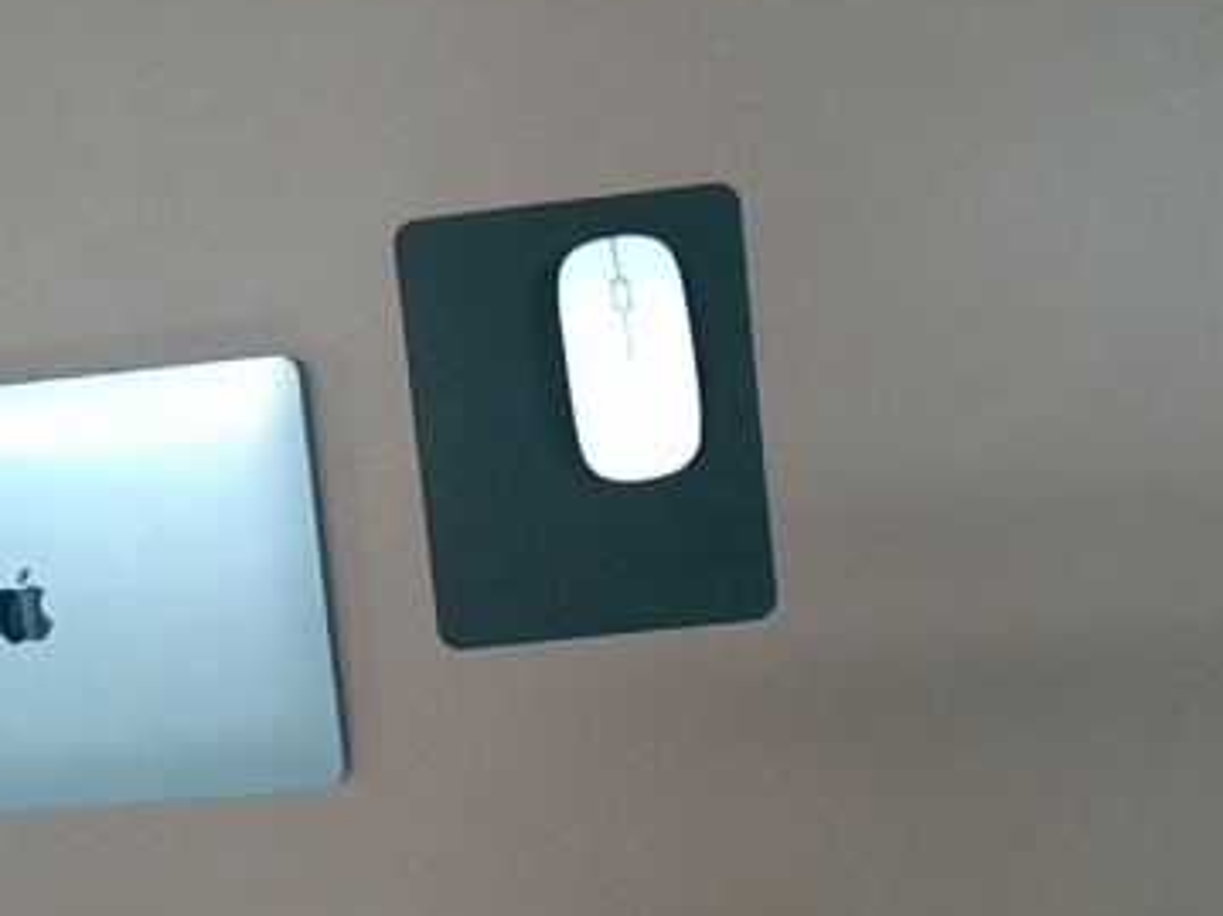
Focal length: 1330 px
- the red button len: can't see any red button
- the mouse grip opening: 0.058 m
- the laptop camera distance: 0.649 m
